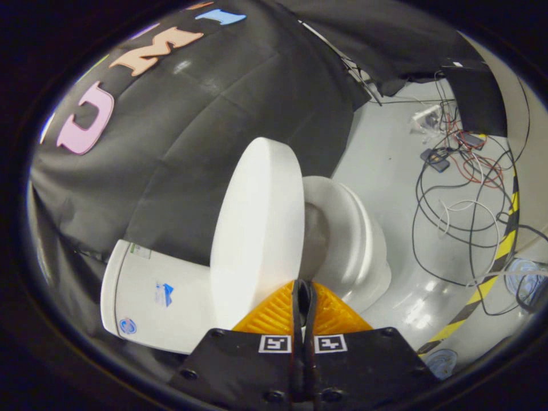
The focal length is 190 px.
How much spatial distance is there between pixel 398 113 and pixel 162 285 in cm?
125.2

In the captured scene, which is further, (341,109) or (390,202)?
(341,109)

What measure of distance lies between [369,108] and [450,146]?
27.57 inches

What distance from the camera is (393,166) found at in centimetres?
60.6

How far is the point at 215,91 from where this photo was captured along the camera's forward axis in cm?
51.4

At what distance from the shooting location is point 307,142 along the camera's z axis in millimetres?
732

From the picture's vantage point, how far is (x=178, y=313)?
0.291m

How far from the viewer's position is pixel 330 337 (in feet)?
0.192

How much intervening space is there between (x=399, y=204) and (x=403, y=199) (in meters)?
0.024

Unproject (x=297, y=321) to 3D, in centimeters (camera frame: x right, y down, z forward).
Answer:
(0.9, 7.0, 8.0)

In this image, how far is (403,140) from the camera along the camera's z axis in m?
0.624

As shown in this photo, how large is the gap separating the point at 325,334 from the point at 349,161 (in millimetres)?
872

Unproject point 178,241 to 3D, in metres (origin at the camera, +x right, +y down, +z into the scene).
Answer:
(-0.365, 0.148, 0.628)

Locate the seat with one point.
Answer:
(344,228)

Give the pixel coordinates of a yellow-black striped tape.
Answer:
(502, 252)

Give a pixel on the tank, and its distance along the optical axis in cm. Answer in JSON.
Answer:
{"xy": [158, 297], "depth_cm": 30.6}

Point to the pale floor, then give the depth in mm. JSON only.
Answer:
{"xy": [393, 165], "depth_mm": 610}

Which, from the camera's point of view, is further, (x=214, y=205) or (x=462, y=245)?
(x=214, y=205)

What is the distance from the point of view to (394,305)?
36.1 cm

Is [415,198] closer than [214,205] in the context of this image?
Yes

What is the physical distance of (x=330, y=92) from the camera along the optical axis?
70.8 cm
